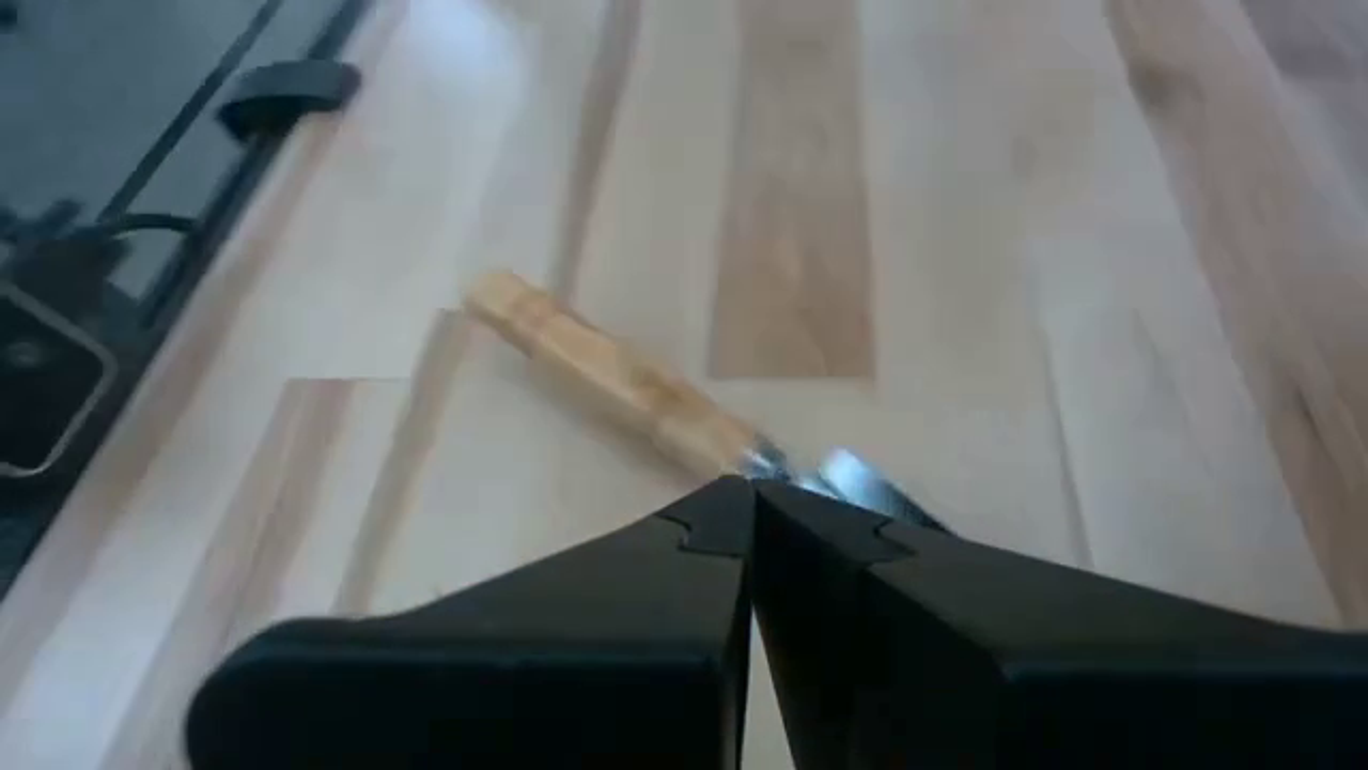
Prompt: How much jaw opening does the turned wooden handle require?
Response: 1.5 cm.

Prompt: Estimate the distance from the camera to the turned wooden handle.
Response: 16.9 cm.

